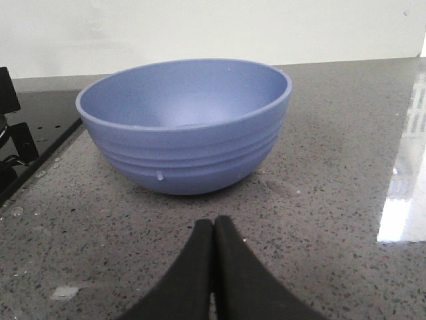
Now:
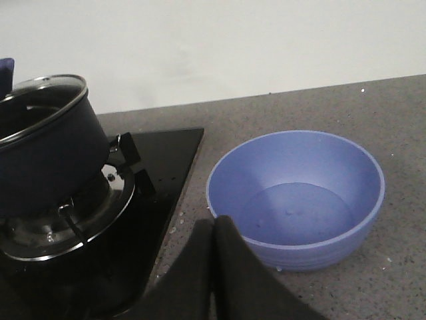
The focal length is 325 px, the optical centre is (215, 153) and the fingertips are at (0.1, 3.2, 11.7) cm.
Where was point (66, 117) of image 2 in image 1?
out of view
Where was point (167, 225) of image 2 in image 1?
[34, 169]
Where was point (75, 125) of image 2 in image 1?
out of view
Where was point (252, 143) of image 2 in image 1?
[152, 67]
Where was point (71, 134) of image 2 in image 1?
out of view
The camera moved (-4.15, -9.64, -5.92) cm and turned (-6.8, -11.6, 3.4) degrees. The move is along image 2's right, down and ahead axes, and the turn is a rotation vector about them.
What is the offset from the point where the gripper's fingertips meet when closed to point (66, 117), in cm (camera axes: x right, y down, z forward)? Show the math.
In image 1: out of view, so can't triangulate
Estimated depth ~ 31.9 cm
Right of the camera ~ -14.5 cm
Down from the camera ~ -3.4 cm
Offset = (right, down, depth) - fingertips = (-14.5, -3.4, 31.9) - (0.1, 3.2, 11.7) = (-14.6, -6.6, 20.2) cm
Would the fingertips close on that exact spot? no
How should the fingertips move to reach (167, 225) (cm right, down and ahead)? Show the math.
In image 1: (34, 169)
Lens distortion: small
Corrected for the turn = (34, 169) rotated by (6.8, 11.6, -3.4) degrees = (113, 139)
Parallax in y = 139 - 225 = -86 px
Pixels from centre = 139 - 153 = -14 px
Depth = (focal length * move down - pixels from centre * move ahead) / parallax = (325 * (-9.64) - (-14) * (-5.92)) / (-86) = (-3133 - 82.88) / (-86) = -3215.88 / (-86) = 37.4 cm
Right of the camera = (x - centre x) * depth / focal length = (167 - 215) * 37.4 / 325 = -5.5 cm
Down from the camera = (y - centre y) * depth / focal length = (225 - 153) * 37.4 / 325 = 8.3 cm
Offset = (right, down, depth) - fingertips = (-5.5, 8.3, 37.4) - (0.1, 3.2, 11.7) = (-5.6, 5.1, 25.7) cm
Would the fingertips close on that exact spot? no
